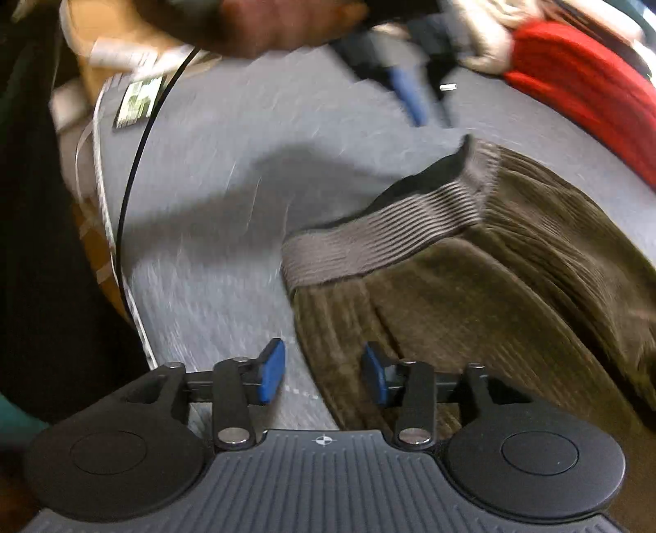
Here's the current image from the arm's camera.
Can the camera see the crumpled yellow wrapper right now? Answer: no
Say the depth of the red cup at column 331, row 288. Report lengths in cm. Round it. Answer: I don't see the red cup anywhere in the frame.
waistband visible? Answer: yes
